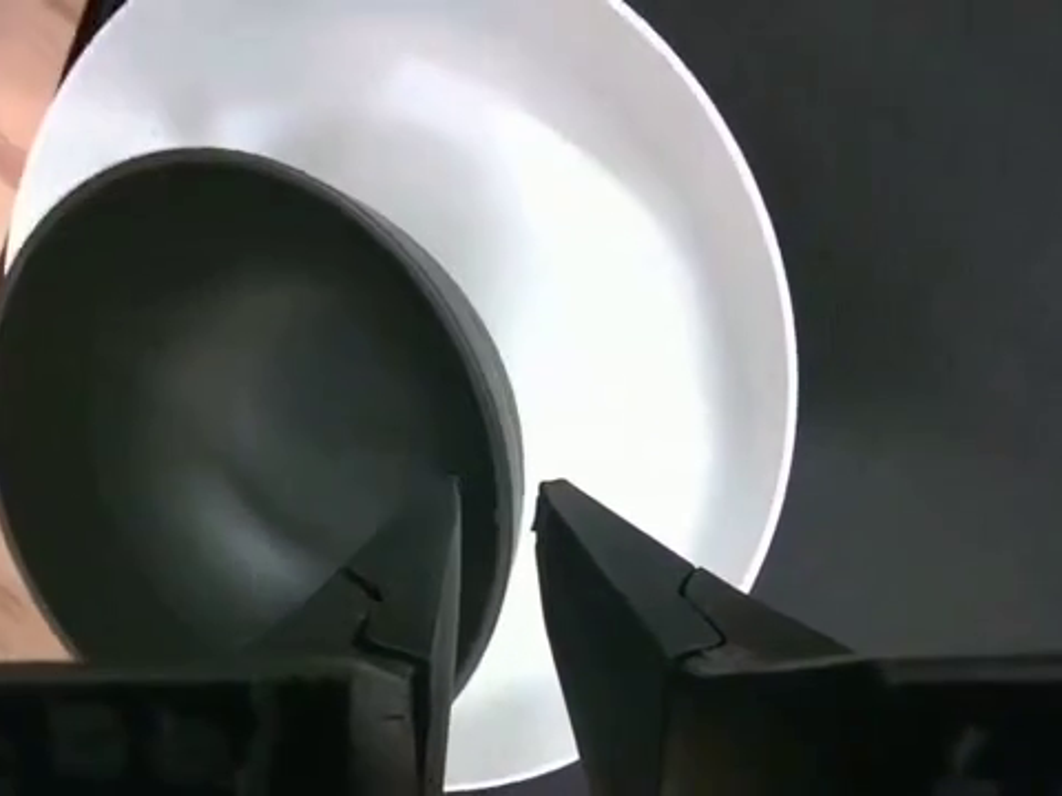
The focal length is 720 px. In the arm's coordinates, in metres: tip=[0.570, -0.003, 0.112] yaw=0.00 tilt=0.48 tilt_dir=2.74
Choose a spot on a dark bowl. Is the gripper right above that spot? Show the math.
Dark bowl: at (237, 399)
Going straight down, the gripper lands at: (646, 397)
Error right in the image ≈ -0.110 m
Error up in the image ≈ -0.001 m
Image right, in the arm's axes = (cos(yaw), sin(yaw)) = (cos(0.00), sin(0.00)) = (1.000, 0.000)
Image up, in the arm's axes = (-sin(yaw), cos(yaw)) = (0.000, 1.000)
Move = error right × image right + error up × image up = -0.110 × (1.000, 0.000) + (-0.001) × (0.000, 1.000) = (-0.110, -0.001) m
Goal = tip + move = (0.570, -0.003) + (-0.110, -0.001) = (0.460, -0.004) m
Length of the move = √((-0.110)² + (-0.001)²) = 0.110 m
Lined up (within 0.02 m)? 0.110 ≥ 0.02, so no
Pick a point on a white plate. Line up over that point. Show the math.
White plate: at (669, 288)
Going straight down, the gripper lands at: (646, 397)
Error right in the image ≈ 0.005 m
Error up in the image ≈ 0.032 m
Image right, in the arm's axes = (cos(yaw), sin(yaw)) = (cos(0.00), sin(0.00)) = (1.000, 0.000)
Image up, in the arm's axes = (-sin(yaw), cos(yaw)) = (0.000, 1.000)
Move = error right × image right + error up × image up = 0.005 × (1.000, 0.000) + 0.032 × (0.000, 1.000) = (0.005, 0.032) m
Goal = tip + move = (0.570, -0.003) + (0.005, 0.032) = (0.575, 0.029) m
Length of the move = √(0.005² + 0.032²) = 0.032 m
Lined up before the move (within 0.02 m)? 0.032 ≥ 0.02, so no
